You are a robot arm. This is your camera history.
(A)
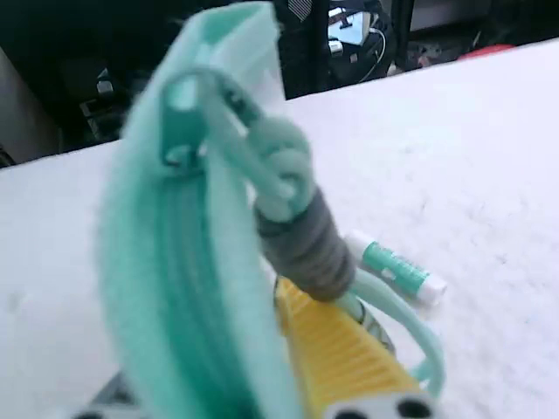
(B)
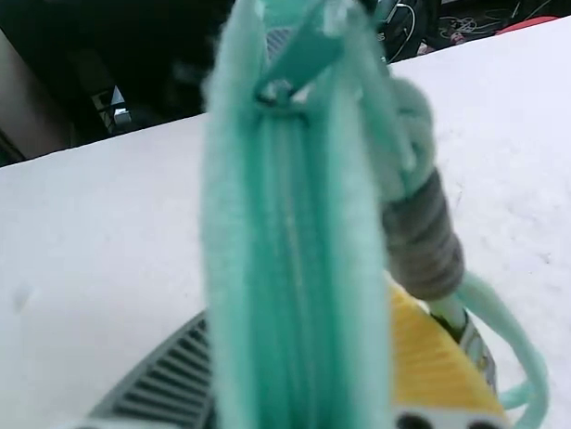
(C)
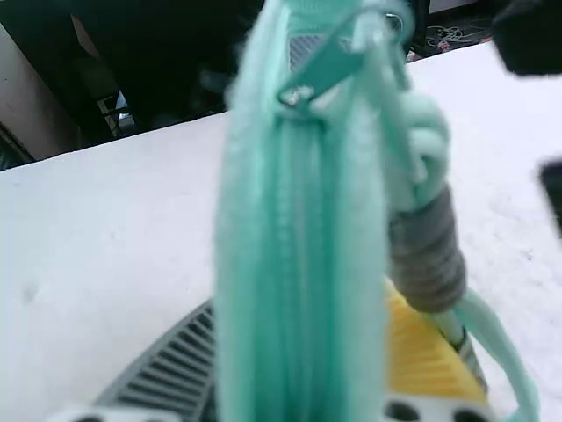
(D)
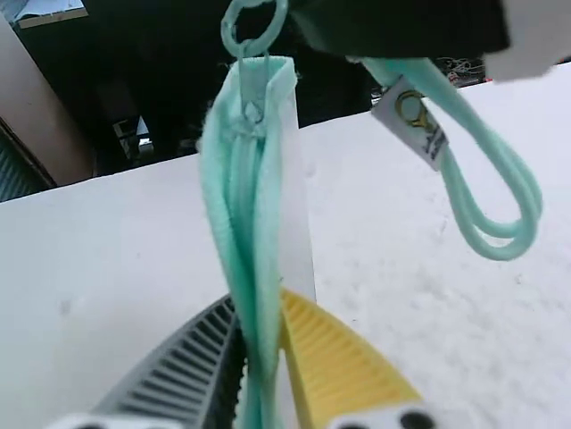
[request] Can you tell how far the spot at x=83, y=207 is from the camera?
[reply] approximately 45.3 centimetres
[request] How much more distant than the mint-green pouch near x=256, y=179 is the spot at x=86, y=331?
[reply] approximately 21.5 centimetres
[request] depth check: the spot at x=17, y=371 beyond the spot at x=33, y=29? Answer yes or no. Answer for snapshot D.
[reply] no
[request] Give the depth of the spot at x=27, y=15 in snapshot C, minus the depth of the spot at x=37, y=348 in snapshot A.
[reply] 85.4 centimetres
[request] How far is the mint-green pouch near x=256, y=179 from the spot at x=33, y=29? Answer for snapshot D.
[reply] approximately 142.1 centimetres
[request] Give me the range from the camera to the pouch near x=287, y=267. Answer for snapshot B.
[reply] approximately 7.5 centimetres
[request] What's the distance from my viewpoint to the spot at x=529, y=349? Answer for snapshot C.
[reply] approximately 23.8 centimetres
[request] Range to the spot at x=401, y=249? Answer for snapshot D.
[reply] approximately 36.1 centimetres
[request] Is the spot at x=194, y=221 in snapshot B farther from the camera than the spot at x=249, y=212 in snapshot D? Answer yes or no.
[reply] yes
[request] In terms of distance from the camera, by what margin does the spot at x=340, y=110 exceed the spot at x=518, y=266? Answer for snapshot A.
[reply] approximately 18.3 centimetres
